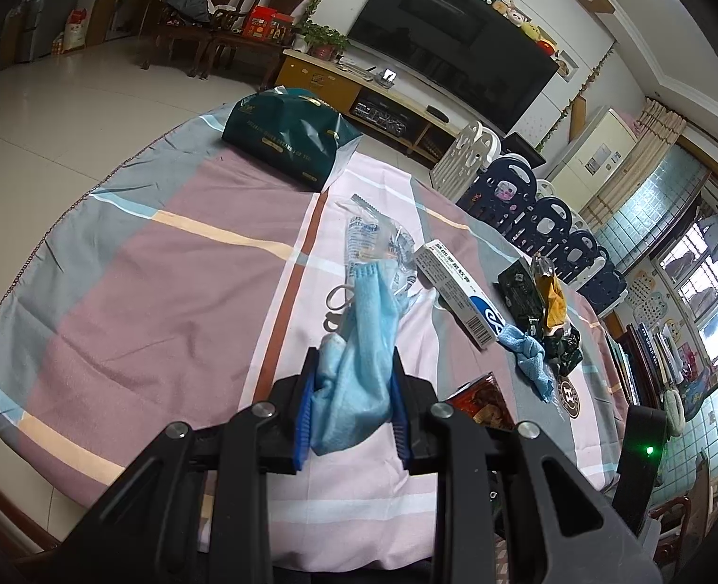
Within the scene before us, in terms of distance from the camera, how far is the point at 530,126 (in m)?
2.091

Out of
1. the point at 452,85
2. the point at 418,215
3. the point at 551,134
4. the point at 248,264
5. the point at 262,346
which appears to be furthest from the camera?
the point at 551,134

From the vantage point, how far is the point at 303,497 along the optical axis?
13.5 centimetres

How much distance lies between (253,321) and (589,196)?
306.8 cm

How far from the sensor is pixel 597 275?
163.7 centimetres

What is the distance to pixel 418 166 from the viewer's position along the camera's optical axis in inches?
83.49

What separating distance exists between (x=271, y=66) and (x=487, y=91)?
5.981 feet

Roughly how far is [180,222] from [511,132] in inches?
114.53

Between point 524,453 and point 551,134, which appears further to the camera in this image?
point 551,134

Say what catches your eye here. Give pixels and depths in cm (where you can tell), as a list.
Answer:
- wooden cabinet (324, 81): 169.3 cm
- wall-mounted black television (447, 41)
- blue mask (358, 357): 10.3 cm

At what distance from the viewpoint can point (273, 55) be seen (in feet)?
4.999

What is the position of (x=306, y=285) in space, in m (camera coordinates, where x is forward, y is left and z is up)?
(0.240, 0.044, 0.005)

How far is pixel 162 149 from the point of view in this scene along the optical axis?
24.1 centimetres

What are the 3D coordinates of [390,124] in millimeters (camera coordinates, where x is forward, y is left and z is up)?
(1972, -252, 1294)

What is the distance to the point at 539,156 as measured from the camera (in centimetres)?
216.1

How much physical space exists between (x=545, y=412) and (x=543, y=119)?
9.588ft

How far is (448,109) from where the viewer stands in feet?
7.000

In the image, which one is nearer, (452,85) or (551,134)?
(452,85)
